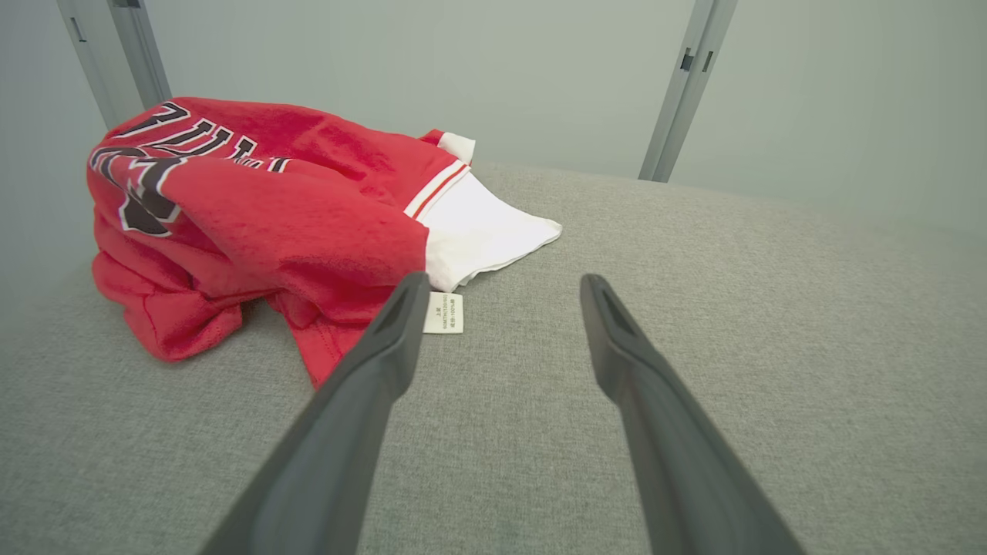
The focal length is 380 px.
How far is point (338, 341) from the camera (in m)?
0.21
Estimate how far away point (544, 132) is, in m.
0.75
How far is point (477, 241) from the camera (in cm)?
29.5
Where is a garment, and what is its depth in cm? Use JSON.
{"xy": [265, 201], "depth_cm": 18.0}
